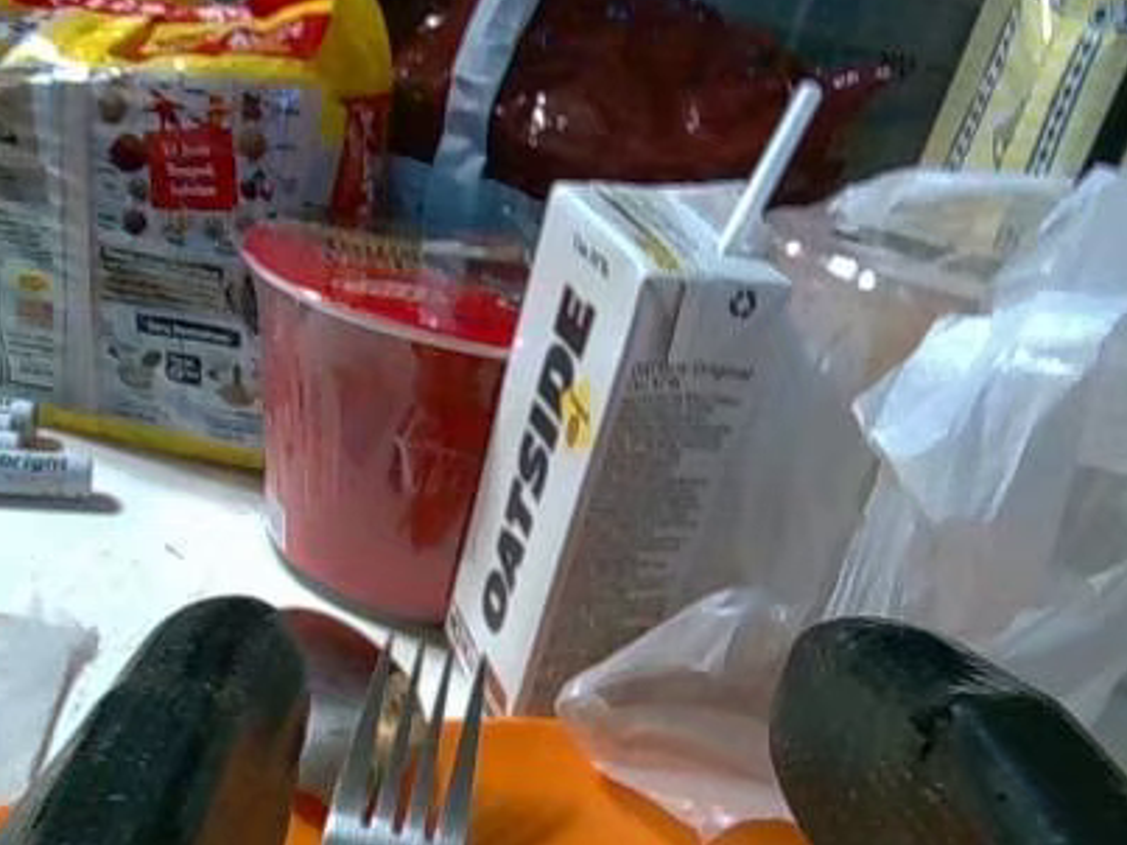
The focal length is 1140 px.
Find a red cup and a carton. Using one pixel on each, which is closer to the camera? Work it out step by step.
Red cup: at (384, 328), depth ≈ 25.9 cm
Carton: at (652, 328), depth ≈ 20.1 cm
Compare the depths: 20.1 < 25.9
Answer: carton
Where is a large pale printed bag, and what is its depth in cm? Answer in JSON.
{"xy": [93, 141], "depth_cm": 32.6}
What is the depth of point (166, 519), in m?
0.330
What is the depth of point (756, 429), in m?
0.214
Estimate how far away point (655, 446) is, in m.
0.214
